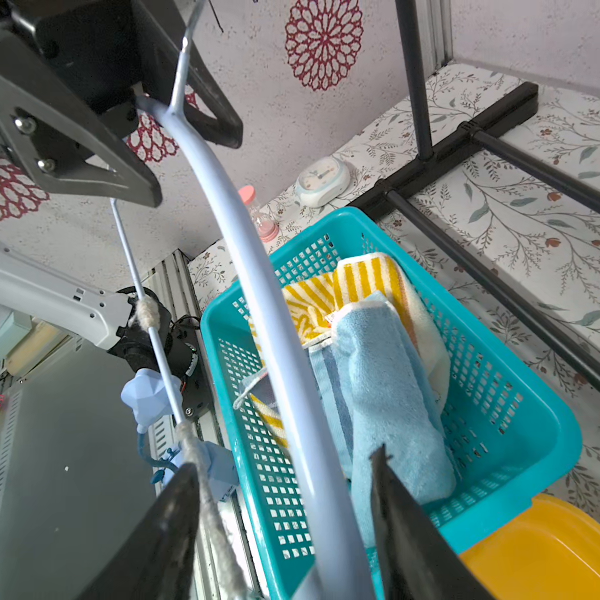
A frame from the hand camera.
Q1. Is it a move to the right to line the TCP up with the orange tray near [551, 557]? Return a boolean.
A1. true

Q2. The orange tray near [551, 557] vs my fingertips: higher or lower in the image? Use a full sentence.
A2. The orange tray near [551, 557] is lower in the image.

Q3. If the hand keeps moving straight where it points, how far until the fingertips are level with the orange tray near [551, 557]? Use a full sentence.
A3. The orange tray near [551, 557] lies ahead of the gripper tips, along the gripper axis, by 0.097 meters.

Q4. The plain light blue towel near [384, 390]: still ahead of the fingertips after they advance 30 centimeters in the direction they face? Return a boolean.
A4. false

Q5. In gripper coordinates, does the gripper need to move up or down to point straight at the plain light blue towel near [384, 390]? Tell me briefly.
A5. Shift down.

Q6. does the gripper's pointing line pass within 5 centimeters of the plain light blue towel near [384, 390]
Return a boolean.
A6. false

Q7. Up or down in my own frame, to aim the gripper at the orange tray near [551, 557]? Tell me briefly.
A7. You'd move down.

